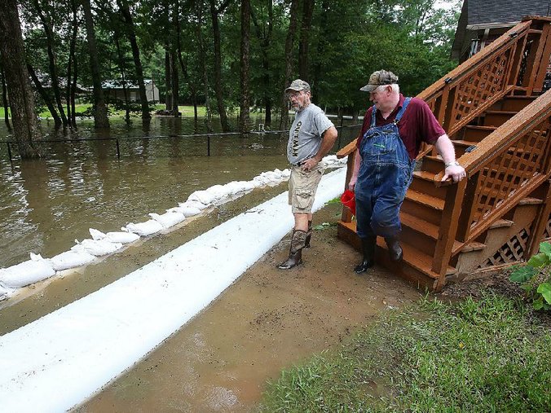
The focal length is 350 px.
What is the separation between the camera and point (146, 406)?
1771 millimetres

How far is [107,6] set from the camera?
61.6ft

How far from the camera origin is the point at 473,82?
14.5 ft

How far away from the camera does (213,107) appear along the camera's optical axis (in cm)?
2750

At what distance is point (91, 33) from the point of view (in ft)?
50.5

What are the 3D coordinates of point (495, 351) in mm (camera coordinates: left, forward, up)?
(-1343, 2203, -887)

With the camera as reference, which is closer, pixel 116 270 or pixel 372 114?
pixel 372 114

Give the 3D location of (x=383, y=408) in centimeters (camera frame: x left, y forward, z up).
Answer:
(-54, 179, -102)

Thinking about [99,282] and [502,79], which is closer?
[99,282]

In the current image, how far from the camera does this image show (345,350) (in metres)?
2.21

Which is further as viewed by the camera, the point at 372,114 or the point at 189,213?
the point at 189,213

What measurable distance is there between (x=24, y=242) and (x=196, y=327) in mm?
3071

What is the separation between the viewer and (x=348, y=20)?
17.7 meters

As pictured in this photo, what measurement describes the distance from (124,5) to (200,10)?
295 inches

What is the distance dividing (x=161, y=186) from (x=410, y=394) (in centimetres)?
599

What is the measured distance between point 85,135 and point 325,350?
17.9m

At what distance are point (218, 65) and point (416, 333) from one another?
49.9ft

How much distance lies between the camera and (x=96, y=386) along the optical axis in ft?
6.13

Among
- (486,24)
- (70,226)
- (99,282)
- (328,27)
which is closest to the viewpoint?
(99,282)

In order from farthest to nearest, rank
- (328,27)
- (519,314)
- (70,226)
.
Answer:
(328,27), (70,226), (519,314)

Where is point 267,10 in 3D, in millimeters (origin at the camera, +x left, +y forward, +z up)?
(529, 22533, 12604)

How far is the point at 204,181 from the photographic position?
24.6 ft

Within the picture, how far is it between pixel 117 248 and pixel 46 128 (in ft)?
69.7
